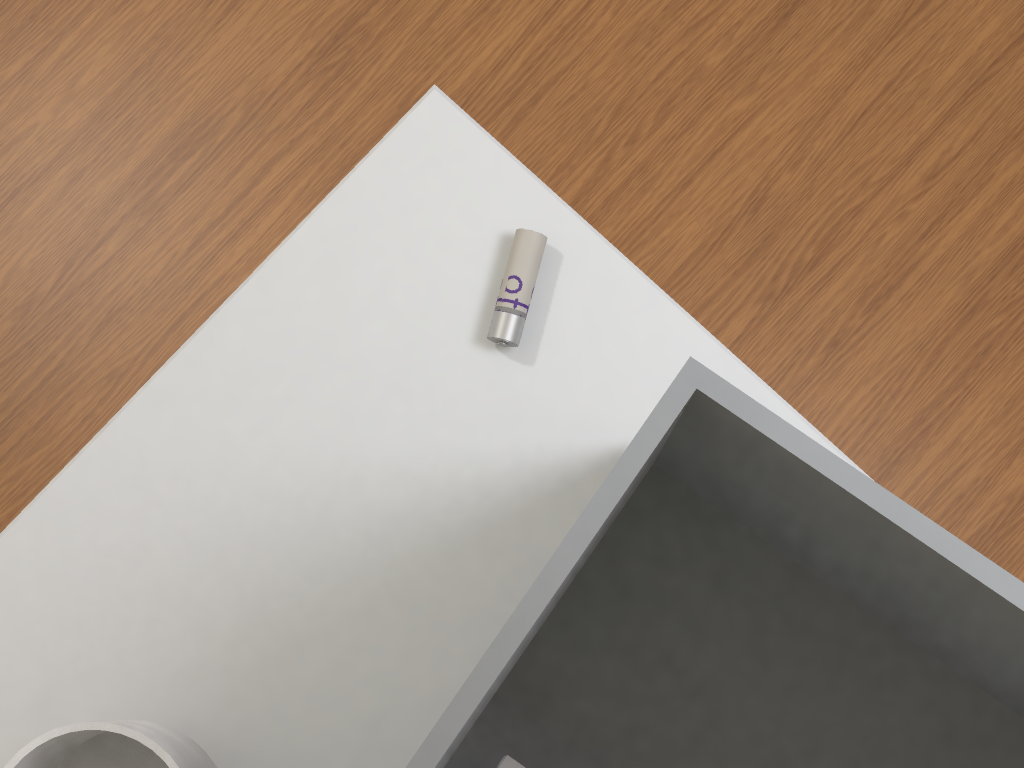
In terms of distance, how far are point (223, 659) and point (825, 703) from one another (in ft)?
0.843

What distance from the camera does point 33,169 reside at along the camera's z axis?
1.571m

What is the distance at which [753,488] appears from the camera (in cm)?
79.2

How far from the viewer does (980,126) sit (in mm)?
1575

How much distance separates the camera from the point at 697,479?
86.0cm

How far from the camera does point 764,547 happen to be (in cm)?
89.4

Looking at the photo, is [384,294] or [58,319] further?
[58,319]

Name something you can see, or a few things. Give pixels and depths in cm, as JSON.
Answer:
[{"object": "battery", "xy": [517, 288], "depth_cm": 90.0}]

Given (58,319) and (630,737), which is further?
(58,319)

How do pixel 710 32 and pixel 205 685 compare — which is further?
pixel 710 32

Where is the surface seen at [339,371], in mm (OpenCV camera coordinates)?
(-75, -5, 909)

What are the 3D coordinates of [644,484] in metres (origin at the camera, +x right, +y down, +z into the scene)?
(0.057, 0.043, 0.898)

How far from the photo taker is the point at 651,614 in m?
0.890

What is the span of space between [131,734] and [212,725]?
0.092 meters

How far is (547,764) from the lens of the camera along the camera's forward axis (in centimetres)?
88.0

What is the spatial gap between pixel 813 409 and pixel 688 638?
2.222 feet

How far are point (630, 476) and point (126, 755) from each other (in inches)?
12.22

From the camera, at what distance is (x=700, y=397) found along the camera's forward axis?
0.695 m
